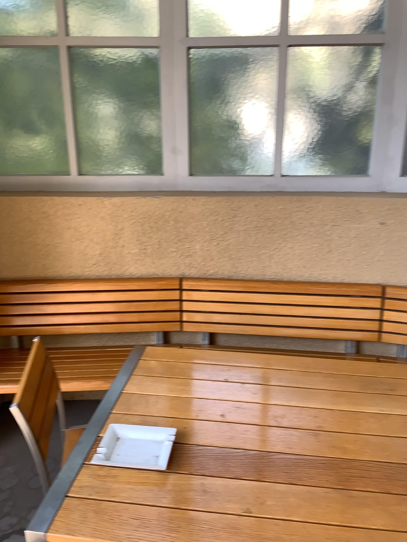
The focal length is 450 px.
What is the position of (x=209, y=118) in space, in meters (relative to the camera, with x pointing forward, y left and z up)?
(2.47, -0.04, 0.80)

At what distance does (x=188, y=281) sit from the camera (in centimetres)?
249

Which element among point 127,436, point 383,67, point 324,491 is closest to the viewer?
point 324,491

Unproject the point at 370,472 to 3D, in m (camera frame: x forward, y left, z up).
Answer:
(1.17, -0.44, -0.54)

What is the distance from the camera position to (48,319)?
8.27 feet

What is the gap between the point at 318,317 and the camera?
8.01ft

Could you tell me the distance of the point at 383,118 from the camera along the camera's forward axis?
232 cm

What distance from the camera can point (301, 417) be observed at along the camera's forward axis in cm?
139

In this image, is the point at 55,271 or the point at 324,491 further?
the point at 55,271

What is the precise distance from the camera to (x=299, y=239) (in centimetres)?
243

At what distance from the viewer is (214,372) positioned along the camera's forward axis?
1651 millimetres

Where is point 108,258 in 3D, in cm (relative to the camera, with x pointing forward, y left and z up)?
(252, 53, 4)

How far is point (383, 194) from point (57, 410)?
214 cm

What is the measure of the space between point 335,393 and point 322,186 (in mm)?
1282

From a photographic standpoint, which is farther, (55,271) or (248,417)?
(55,271)

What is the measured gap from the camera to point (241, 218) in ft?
7.97

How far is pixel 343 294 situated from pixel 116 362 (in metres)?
1.23

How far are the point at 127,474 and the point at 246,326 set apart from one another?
1.44 metres

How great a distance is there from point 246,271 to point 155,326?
602 millimetres

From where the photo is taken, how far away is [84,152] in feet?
8.19

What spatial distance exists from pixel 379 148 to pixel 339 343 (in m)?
1.06

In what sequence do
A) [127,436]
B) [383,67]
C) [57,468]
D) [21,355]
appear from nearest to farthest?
1. [127,436]
2. [57,468]
3. [383,67]
4. [21,355]

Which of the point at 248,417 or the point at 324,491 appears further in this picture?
the point at 248,417
